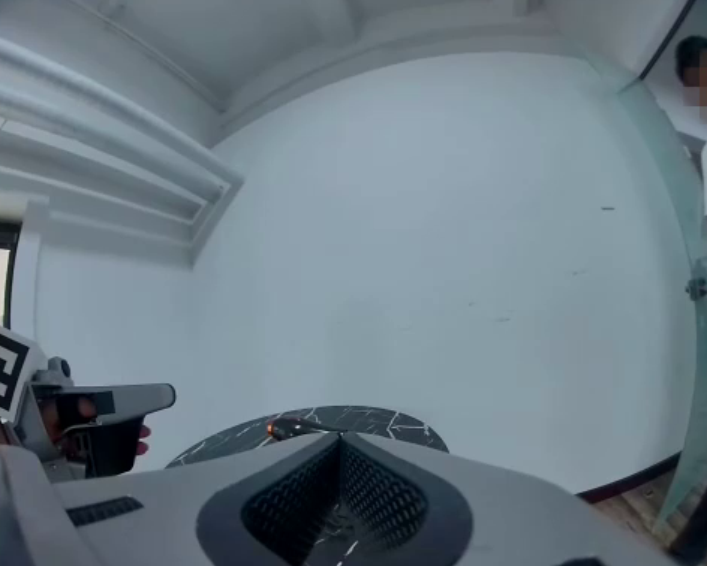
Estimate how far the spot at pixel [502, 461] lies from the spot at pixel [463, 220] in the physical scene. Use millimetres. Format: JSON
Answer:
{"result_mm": 989}
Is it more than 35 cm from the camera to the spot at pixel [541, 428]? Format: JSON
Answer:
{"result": true}
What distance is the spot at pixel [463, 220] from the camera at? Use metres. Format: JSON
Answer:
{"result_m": 0.852}
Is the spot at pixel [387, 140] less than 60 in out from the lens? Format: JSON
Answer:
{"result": true}
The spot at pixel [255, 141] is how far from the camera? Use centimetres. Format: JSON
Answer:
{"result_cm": 121.1}
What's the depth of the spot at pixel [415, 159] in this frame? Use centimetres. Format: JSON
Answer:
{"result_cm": 94.5}
